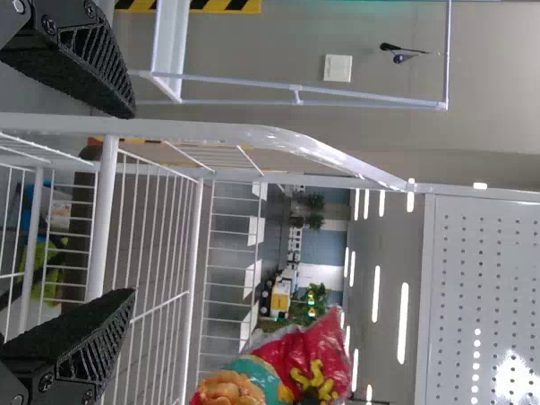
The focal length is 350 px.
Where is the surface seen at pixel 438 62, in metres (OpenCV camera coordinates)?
(0.738, -0.615, 1.523)

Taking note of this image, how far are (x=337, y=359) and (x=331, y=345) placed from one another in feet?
0.052

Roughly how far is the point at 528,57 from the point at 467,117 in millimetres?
363

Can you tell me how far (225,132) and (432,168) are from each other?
5.986 feet

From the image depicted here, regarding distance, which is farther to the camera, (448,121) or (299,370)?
(448,121)

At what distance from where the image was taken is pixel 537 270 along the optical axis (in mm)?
492

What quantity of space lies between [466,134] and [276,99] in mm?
836

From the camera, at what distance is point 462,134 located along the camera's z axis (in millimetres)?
1482

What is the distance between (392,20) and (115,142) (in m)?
1.630

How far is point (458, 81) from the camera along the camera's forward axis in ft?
4.939

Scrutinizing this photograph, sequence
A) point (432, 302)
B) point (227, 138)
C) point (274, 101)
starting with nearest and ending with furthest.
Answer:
point (227, 138) → point (432, 302) → point (274, 101)

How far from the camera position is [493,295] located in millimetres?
495

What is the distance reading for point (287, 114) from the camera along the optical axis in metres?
1.593

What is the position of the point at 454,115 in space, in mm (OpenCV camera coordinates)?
(793, -376, 1494)

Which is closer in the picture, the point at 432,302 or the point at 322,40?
the point at 432,302

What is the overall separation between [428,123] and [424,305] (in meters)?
1.208

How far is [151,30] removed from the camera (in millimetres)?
1719

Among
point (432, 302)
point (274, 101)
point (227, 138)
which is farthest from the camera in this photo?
point (274, 101)

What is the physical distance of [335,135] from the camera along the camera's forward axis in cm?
155.6

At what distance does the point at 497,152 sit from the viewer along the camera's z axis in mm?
1464

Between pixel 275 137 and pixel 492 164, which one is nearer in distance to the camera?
pixel 275 137

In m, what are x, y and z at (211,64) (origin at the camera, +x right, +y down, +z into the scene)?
(-0.275, -0.651, 1.663)

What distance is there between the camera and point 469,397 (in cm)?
49.0
